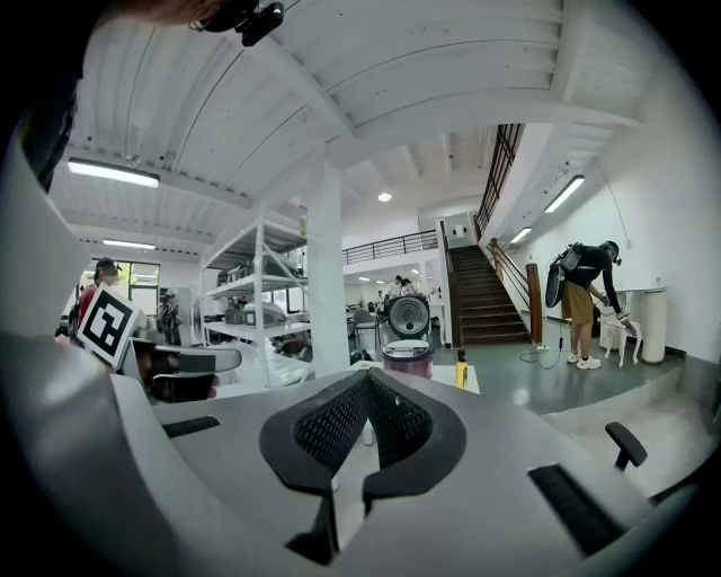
In this image, the depth of point <251, 210> is roughly 214 cm.
A straight line from point <346, 343> to the cooker at pixel <408, 356> would be 94 cm long.
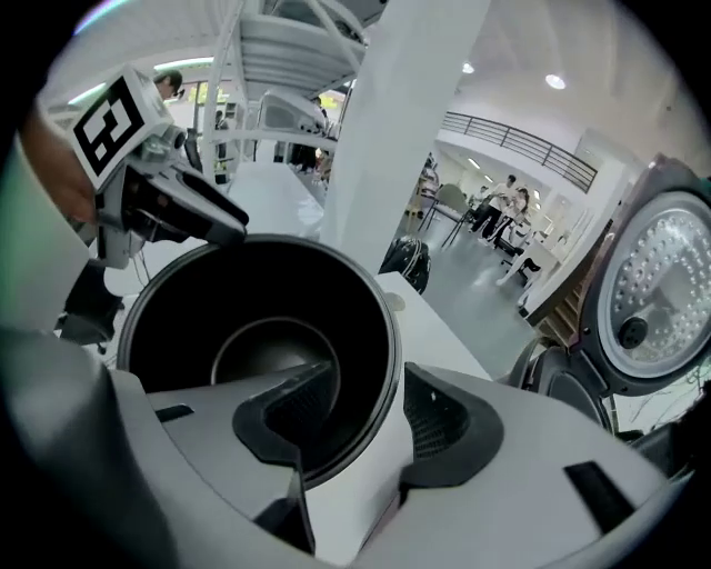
In this image, the depth of point <352, 129> is roughly 42 cm.
A straight line from point <427, 133> to point <296, 227> would be 72 cm long.
